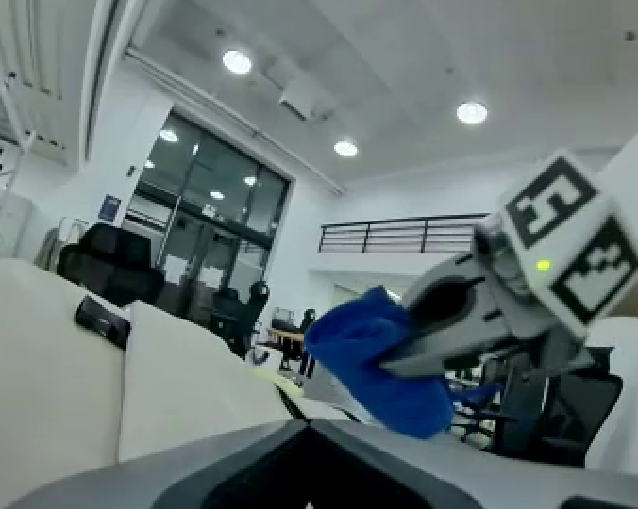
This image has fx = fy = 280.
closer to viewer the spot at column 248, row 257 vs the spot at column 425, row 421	The spot at column 425, row 421
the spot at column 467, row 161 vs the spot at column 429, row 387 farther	The spot at column 467, row 161
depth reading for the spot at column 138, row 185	16 ft
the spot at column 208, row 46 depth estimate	16 ft
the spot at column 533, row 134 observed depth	16 ft
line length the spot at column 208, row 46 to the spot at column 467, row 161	19 ft
